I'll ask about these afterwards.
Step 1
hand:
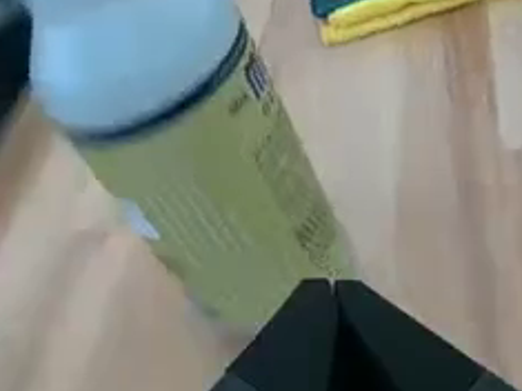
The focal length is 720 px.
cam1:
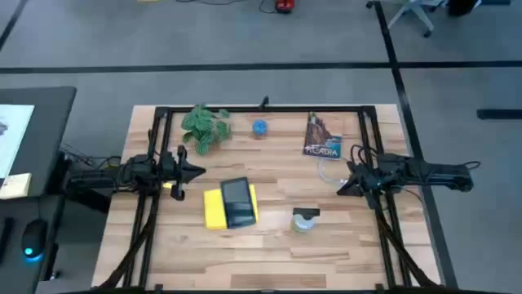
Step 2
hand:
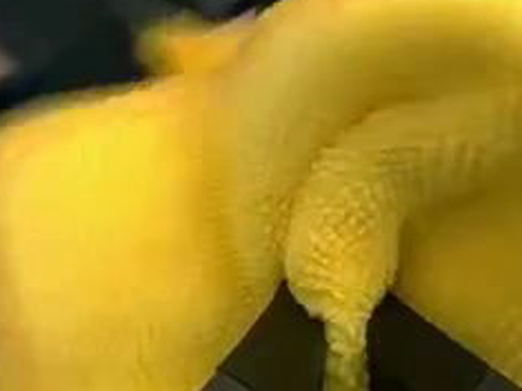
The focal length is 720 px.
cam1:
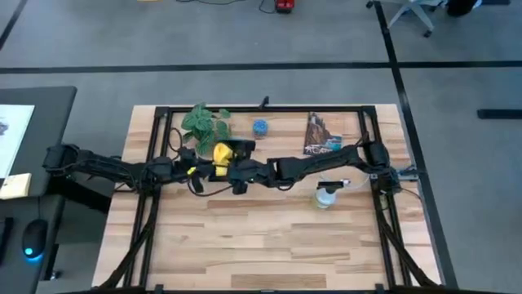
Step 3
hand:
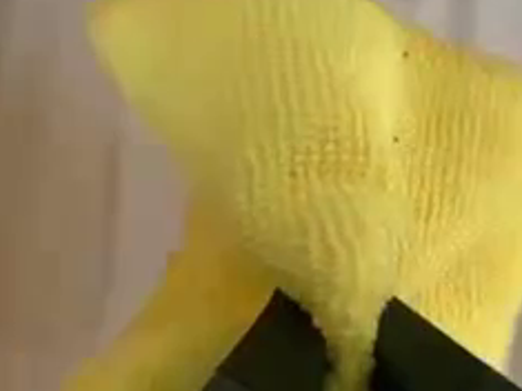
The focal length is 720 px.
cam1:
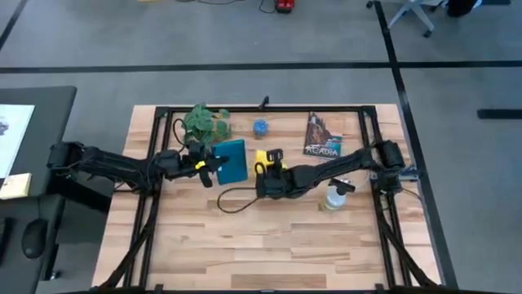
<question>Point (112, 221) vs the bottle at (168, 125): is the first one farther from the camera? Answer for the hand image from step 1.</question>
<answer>yes</answer>
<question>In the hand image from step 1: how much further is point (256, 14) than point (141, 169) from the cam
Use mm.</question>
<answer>by 260 millimeters</answer>
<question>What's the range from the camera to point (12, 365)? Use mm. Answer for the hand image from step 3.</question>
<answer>183 millimeters, roughly.</answer>
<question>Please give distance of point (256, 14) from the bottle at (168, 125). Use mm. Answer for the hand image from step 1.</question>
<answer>I'd say 288 millimeters.</answer>
